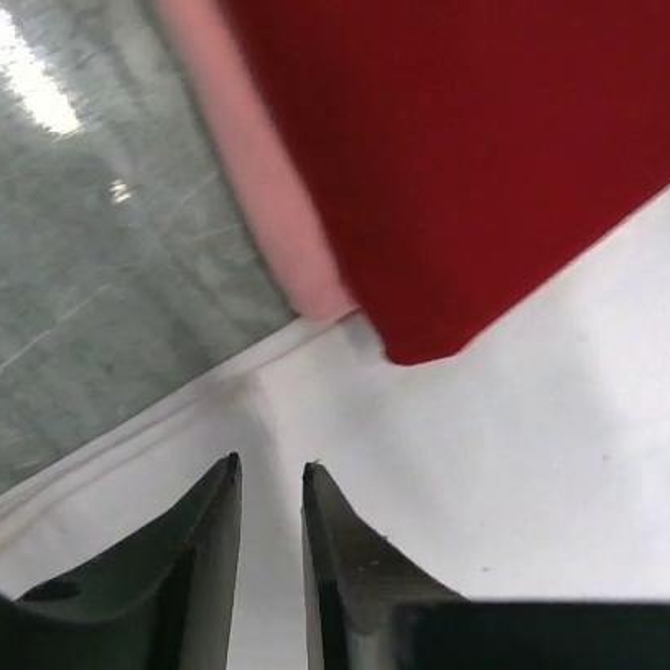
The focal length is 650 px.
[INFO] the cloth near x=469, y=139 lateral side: Right.
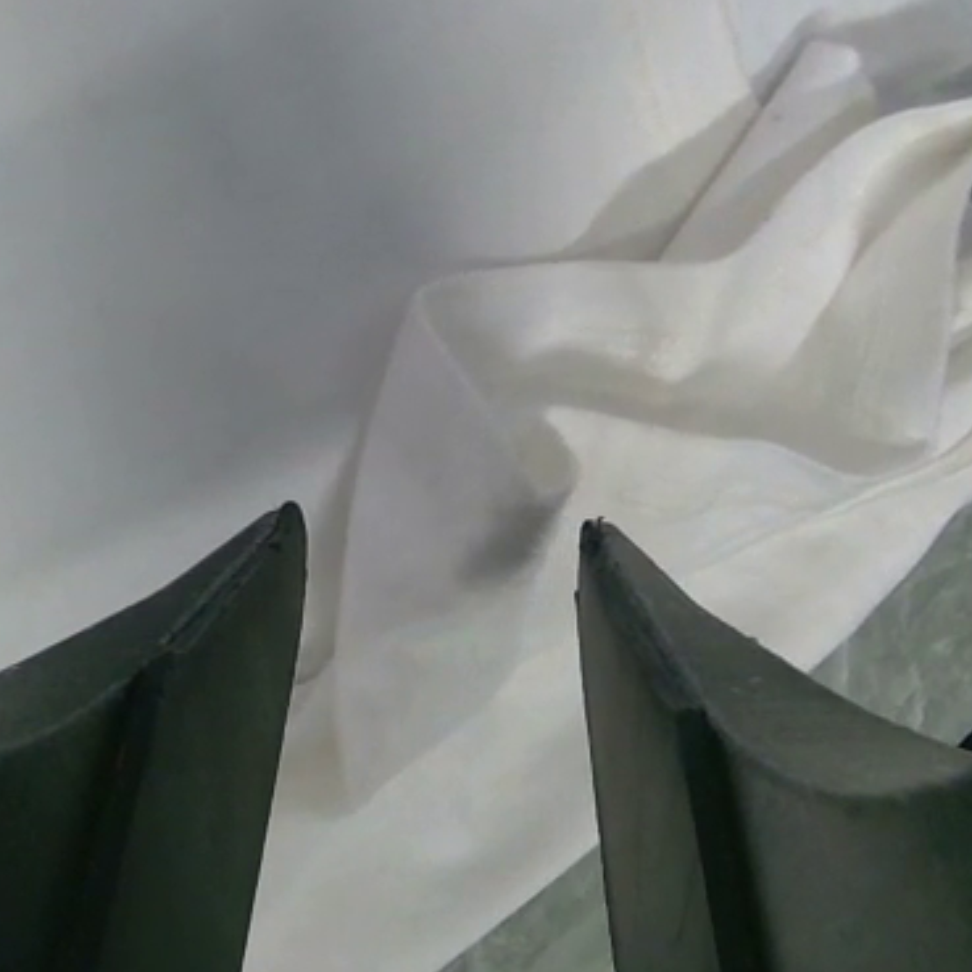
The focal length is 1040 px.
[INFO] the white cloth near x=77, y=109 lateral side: Left.
